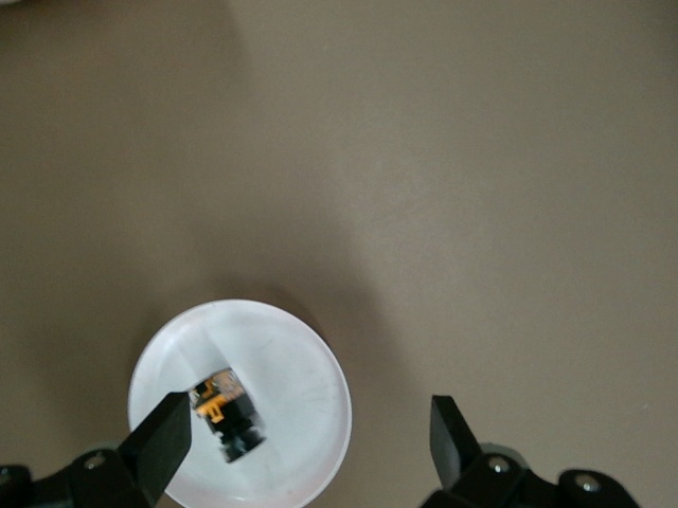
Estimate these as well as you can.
What's the grasp width for the switch at (226, 413)?
[A] 3.8 cm [B] 6.1 cm
[A]
Looking at this picture, how long is the switch at (226, 413)?
[A] 6.5 cm [B] 13.4 cm
[A]
Estimate how far from the lens the plate at (291, 370) is.
[A] 19.9 cm [B] 34.7 cm [C] 11.4 cm
[B]
